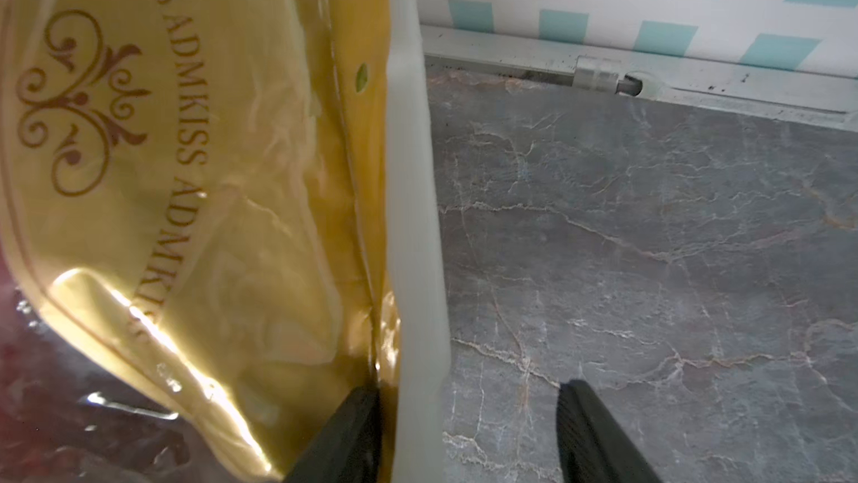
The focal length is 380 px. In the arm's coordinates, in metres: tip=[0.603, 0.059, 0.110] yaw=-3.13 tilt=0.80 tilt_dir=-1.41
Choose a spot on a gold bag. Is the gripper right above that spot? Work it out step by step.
Gold bag: at (189, 45)
Where the gripper would land: (499, 379)
Offset right in the picture ≈ -0.061 m
Offset up in the picture ≈ 0.077 m
Picture right, in the arm's axes = (cos(yaw), sin(yaw)) = (cos(-3.13), sin(-3.13)) = (-1.000, -0.012)
Picture up, in the arm's axes = (-sin(yaw), cos(yaw)) = (0.012, -1.000)
Move = offset right × picture right + offset up × picture up = -0.061 × (-1.000, -0.012) + 0.077 × (0.012, -1.000) = (0.062, -0.076) m
Target = tip + move = (0.603, 0.059) + (0.062, -0.076) = (0.665, -0.017) m
Distance to move = √(0.062² + (-0.076)²) = 0.098 m
Lined up (within 0.02 m)? 0.098 ≥ 0.02, so no
